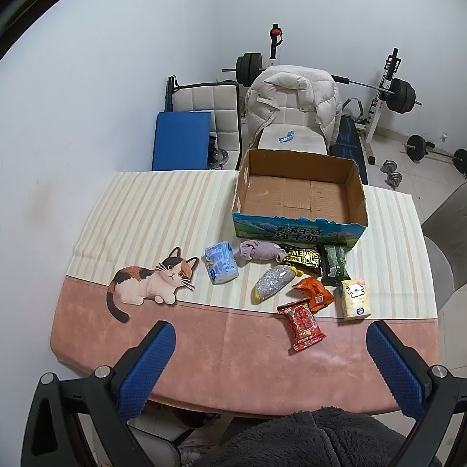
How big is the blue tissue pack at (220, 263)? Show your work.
Actual size ≈ 10.0 cm
Opposite edges: (214, 245), (227, 282)
Size in pixels = √((227 − 214)² + (282 − 245)²) = 39 px
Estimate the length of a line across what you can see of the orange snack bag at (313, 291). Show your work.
Actual size ≈ 8.9 cm
Opposite edges: (303, 279), (325, 307)
Size in pixels = √((325 − 303)² + (307 − 279)²) = 36 px
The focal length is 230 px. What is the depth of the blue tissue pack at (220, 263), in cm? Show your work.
Distance = focal length × actual size / size in pixels = 230 × 10.0 / 39 = 59.0 cm
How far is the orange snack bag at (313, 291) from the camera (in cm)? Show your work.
Distance = focal length × actual size / size in pixels = 230 × 8.9 / 36 = 56.9 cm
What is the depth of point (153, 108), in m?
0.92
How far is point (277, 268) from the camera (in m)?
0.57
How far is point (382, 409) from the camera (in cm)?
42.6
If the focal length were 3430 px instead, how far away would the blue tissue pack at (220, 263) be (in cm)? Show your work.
Distance = focal length × actual size / size in pixels = 3430 × 10.0 / 39 = 879.5 cm
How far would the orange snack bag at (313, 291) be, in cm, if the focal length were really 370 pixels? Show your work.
Distance = focal length × actual size / size in pixels = 370 × 8.9 / 36 = 91.5 cm
